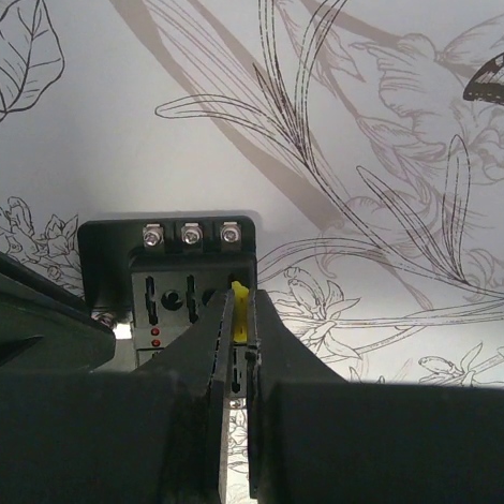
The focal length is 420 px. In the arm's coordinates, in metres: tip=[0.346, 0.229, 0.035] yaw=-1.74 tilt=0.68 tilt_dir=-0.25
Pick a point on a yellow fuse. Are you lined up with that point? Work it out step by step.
Yellow fuse: at (239, 290)
Where the gripper would land if it went straight down: (227, 278)
Gap right in the picture: about 0.004 m
Gap up in the picture: about 0.005 m (measured parallel to the ground, though from here the point appears below the landing spot)
Picture right, in the arm's axes = (cos(yaw), sin(yaw)) = (cos(-1.74), sin(-1.74)) = (-0.168, -0.986)
Picture up, in the arm's axes = (-sin(yaw), cos(yaw)) = (0.986, -0.168)
Move = gap right * picture right + gap up * picture up = 0.004 * (-0.168, -0.986) + 0.005 * (0.986, -0.168) = (0.004, -0.005) m
New position = tip + move = (0.346, 0.229) + (0.004, -0.005) = (0.350, 0.224) m
Length of the move = sqrt(0.004^2 + (-0.005)^2) = 0.006 m
Lined up (within 0.02 m)? 0.006 < 0.02, so yes
